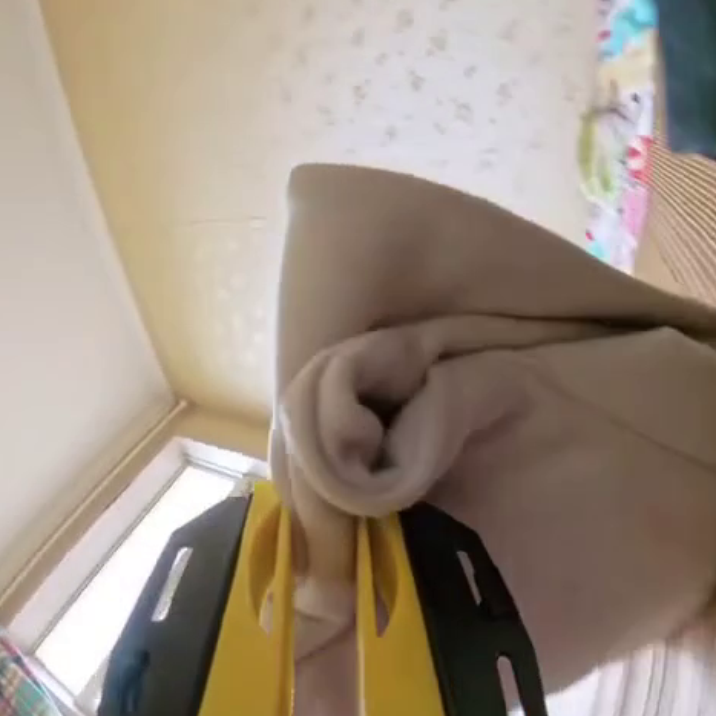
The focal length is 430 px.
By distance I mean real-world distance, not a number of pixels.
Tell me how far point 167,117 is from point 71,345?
1435 mm

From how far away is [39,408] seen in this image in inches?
84.52

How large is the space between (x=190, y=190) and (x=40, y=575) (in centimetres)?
244.4

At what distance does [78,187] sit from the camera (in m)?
2.124

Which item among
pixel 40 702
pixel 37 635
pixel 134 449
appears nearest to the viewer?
pixel 40 702

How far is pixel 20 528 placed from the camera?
2.071m

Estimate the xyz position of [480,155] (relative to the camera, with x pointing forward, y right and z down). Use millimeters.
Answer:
(1615, 475, -803)

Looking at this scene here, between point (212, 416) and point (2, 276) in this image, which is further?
point (212, 416)

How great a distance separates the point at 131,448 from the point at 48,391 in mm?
800

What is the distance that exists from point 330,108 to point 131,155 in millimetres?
1093

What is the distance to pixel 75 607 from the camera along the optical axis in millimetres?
2071

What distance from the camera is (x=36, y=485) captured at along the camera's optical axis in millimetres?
2172

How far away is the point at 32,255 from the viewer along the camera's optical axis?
194.4 centimetres

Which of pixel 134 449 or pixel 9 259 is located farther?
pixel 134 449

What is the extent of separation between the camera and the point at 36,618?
1.878 metres

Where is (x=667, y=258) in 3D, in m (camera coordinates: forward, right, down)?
(0.683, 0.552, -0.216)

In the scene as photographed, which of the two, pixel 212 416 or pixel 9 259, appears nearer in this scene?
pixel 9 259

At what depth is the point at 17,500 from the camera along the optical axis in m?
2.049

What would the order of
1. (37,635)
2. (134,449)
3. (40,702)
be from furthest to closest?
(134,449) → (37,635) → (40,702)

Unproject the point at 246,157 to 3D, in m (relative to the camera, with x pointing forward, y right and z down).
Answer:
(1.876, -0.473, -0.936)

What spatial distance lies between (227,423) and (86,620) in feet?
5.500

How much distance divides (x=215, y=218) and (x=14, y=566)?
97.69 inches

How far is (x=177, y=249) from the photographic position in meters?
2.279
